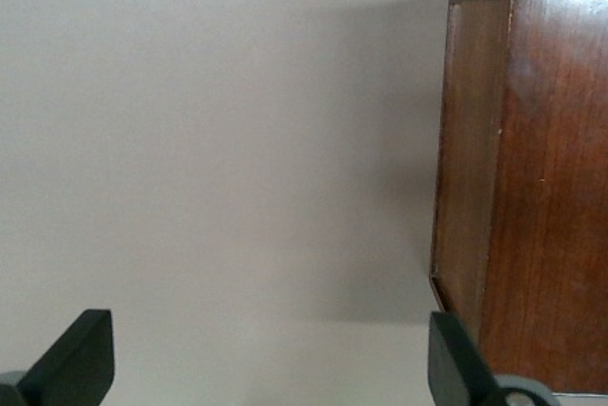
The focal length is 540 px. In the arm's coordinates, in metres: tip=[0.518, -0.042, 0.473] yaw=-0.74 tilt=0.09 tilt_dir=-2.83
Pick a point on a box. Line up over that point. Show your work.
Box: at (605, 188)
Where the gripper would land: (314, 120)
Gap right in the picture ≈ 0.237 m
Gap up in the picture ≈ -0.026 m
Picture right, in the arm's axes = (cos(yaw), sin(yaw)) = (cos(-0.74), sin(-0.74)) = (0.738, -0.674)
Picture up, in the arm's axes = (-sin(yaw), cos(yaw)) = (0.674, 0.738)
Move = gap right · picture right + gap up · picture up = 0.237 · (0.738, -0.674) + (-0.026) · (0.674, 0.738) = (0.157, -0.179) m
Goal = tip + move = (0.518, -0.042) + (0.157, -0.179) = (0.675, -0.221) m
Distance to move = √(0.157² + (-0.179)²) = 0.238 m
Lined up before moving (within 0.02 m)? 0.238 ≥ 0.02, so no
